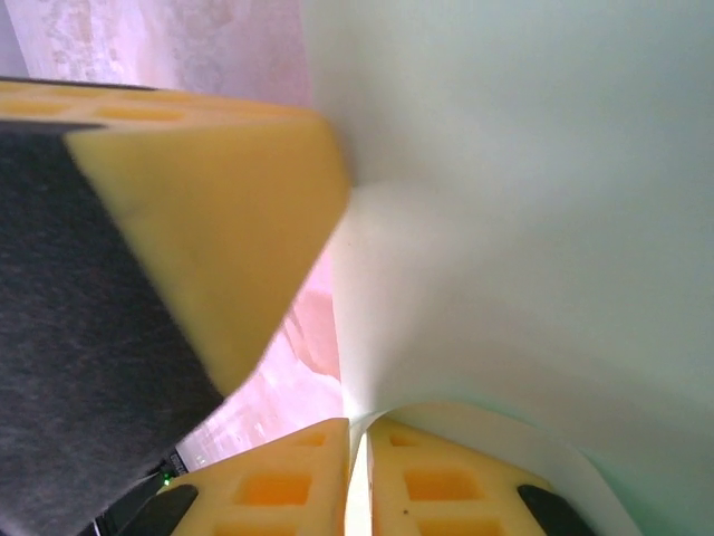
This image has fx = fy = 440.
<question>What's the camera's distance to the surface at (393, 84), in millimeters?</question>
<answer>64 millimeters, roughly.</answer>
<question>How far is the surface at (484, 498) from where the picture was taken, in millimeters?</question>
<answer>That's 61 millimeters.</answer>
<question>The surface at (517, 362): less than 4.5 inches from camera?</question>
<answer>Yes.</answer>
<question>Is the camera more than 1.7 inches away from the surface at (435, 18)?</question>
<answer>Yes.</answer>
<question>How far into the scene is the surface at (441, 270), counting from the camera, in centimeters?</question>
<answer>Its depth is about 6.8 centimeters.</answer>
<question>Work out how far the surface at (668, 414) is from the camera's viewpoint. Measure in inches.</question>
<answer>Roughly 1.9 inches from the viewpoint.</answer>
